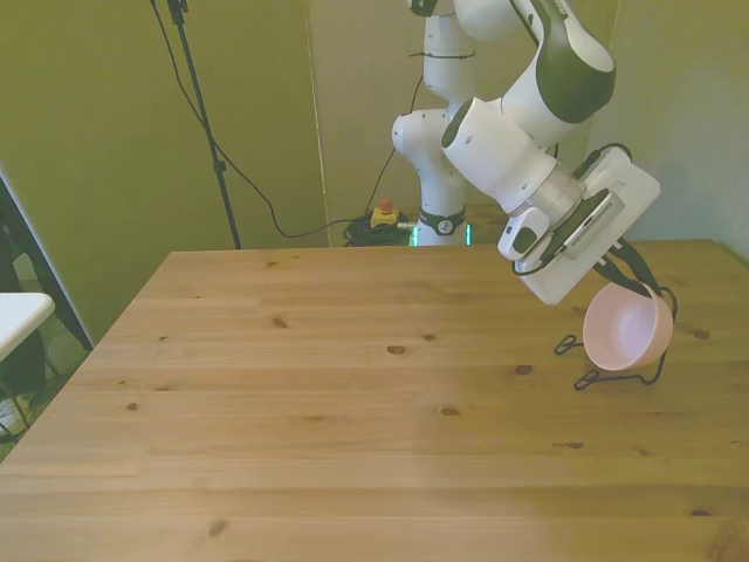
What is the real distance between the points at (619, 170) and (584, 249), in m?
0.102
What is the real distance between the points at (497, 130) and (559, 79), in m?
0.083
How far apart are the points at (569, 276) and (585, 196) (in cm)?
10.1
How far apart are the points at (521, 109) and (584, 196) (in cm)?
13.1
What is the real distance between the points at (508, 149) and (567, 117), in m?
0.081
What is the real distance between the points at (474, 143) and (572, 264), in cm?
19.6
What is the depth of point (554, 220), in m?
0.552
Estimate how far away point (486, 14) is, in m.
0.658
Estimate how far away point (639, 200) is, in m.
0.561
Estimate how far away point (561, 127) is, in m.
0.561
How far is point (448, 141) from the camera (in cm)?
56.2
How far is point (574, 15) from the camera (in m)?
0.564
